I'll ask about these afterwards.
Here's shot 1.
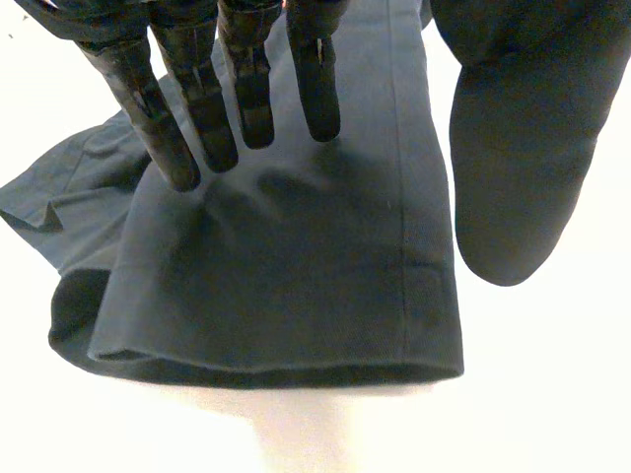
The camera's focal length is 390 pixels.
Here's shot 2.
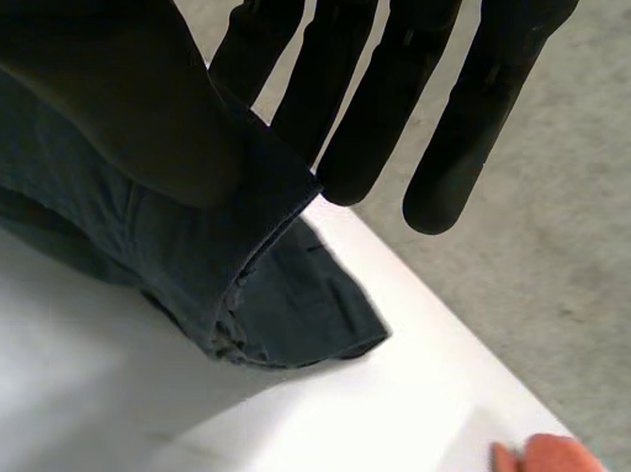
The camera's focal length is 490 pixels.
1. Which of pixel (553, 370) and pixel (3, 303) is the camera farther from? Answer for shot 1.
Pixel (3, 303).
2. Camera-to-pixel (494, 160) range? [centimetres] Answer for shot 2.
64.8 cm.
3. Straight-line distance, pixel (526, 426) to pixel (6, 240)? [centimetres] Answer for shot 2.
55.8 cm.
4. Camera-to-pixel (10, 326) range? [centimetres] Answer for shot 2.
23.5 cm.
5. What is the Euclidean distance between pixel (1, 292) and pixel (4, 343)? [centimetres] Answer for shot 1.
4.9 cm.
